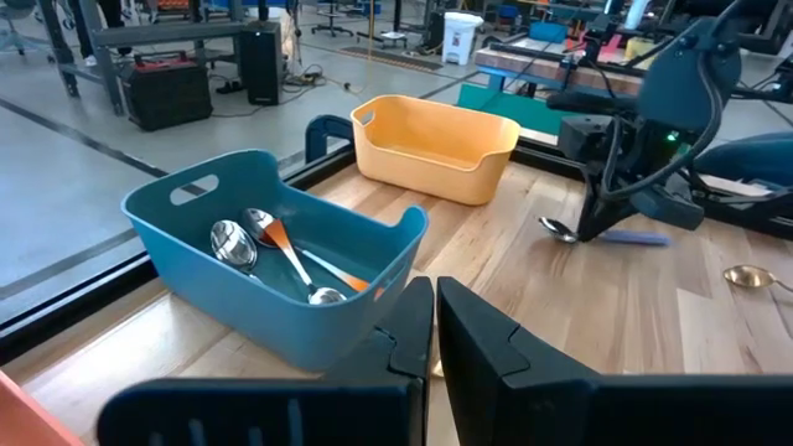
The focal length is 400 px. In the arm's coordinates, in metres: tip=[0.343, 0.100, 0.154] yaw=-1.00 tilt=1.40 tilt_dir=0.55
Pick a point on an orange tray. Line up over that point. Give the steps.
Orange tray: at (31, 428)
Spot straight below the gripper: below the image
Offset right in the image ≈ -0.174 m
Offset up in the image ≈ 0.032 m
Image right, in the arm's axes = (cos(yaw), sin(yaw)) = (cos(-1.00), sin(-1.00)) = (0.540, -0.841)
Image up, in the arm's axes = (-sin(yaw), cos(yaw)) = (0.841, 0.540)
Move = offset right × image right + offset up × image up = -0.174 × (0.540, -0.841) + 0.032 × (0.841, 0.540) = (-0.067, 0.164) m
Target = tip + move = (0.343, 0.100) + (-0.067, 0.164) = (0.276, 0.264) m
Distance to move = √((-0.067)² + 0.164²) = 0.177 m
Lined up already (within 0.02 m)? 0.177 ≥ 0.02, so no
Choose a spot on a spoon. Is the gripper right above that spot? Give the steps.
Spoon: at (257, 221)
Spot straight below the gripper: below the image
Offset right in the image ≈ -0.132 m
Offset up in the image ≈ 0.246 m
Image right, in the arm's axes = (cos(yaw), sin(yaw)) = (cos(-1.00), sin(-1.00)) = (0.540, -0.841)
Image up, in the arm's axes = (-sin(yaw), cos(yaw)) = (0.841, 0.540)
Move = offset right × image right + offset up × image up = -0.132 × (0.540, -0.841) + 0.246 × (0.841, 0.540) = (0.136, 0.244) m
Target = tip + move = (0.343, 0.100) + (0.136, 0.244) = (0.479, 0.344) m
Distance to move = √(0.136² + 0.244²) = 0.279 m
Lined up (within 0.02 m)? 0.279 ≥ 0.02, so no
